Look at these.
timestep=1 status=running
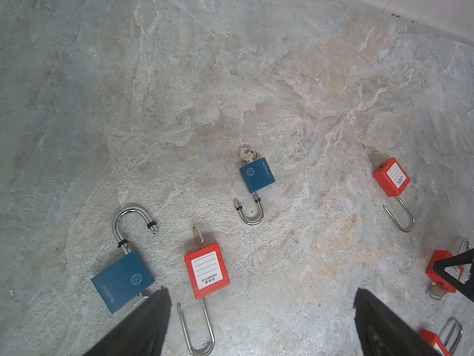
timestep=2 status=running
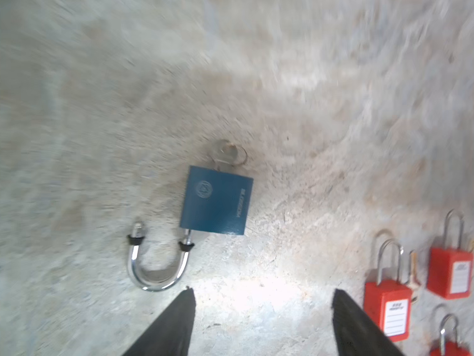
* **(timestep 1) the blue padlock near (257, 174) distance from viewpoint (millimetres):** 275
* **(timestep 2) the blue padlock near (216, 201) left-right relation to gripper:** left
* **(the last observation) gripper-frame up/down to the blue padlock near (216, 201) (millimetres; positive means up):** 13
